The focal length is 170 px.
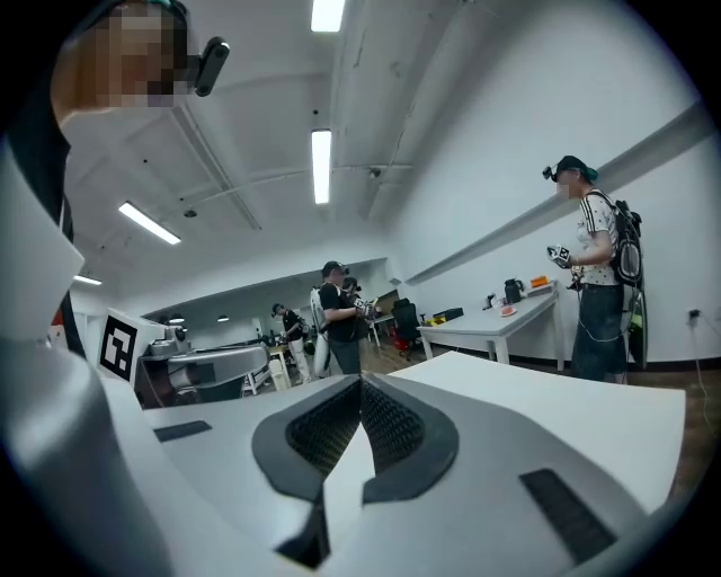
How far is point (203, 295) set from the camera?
286.0 centimetres

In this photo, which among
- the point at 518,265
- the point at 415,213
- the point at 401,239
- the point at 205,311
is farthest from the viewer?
the point at 205,311

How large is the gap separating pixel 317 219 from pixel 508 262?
351.4cm

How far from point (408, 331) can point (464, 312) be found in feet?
5.176

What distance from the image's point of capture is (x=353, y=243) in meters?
3.618

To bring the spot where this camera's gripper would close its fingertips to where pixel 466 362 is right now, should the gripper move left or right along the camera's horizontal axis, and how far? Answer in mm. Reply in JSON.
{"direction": "right", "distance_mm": 407}

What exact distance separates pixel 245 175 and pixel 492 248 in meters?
3.494

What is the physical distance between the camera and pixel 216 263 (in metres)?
3.011

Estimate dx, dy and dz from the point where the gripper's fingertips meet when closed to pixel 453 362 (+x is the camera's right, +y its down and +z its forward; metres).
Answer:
(0.374, 0.240, 0.501)

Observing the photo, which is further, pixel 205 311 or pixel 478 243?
pixel 205 311

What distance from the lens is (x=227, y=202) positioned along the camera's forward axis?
2.387 m

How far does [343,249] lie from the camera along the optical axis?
11.670 feet

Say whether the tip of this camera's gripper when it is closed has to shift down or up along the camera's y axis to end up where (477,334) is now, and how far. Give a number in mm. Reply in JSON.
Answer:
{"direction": "down", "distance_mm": 231}

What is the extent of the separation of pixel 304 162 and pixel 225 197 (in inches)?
60.32

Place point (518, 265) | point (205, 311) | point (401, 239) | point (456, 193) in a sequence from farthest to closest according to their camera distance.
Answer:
point (205, 311)
point (401, 239)
point (456, 193)
point (518, 265)

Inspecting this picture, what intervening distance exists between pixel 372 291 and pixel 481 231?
11.427 ft

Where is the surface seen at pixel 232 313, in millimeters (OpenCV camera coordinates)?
(-4109, 775, 4630)

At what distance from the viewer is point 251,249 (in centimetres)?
319.6

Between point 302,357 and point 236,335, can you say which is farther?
point 236,335

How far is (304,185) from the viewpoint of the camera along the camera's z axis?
2.609 metres

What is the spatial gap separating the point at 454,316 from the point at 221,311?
622.8cm

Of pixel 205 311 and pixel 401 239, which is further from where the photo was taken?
pixel 205 311

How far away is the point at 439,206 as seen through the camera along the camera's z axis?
2063 mm

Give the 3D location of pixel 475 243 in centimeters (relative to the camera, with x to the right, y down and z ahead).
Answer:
(132.7, -53.1, 173.8)

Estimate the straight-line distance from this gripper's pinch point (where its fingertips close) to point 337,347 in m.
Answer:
1.507

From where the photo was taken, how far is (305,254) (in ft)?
11.143

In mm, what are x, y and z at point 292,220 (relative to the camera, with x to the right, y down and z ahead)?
(-1526, -1516, 3431)
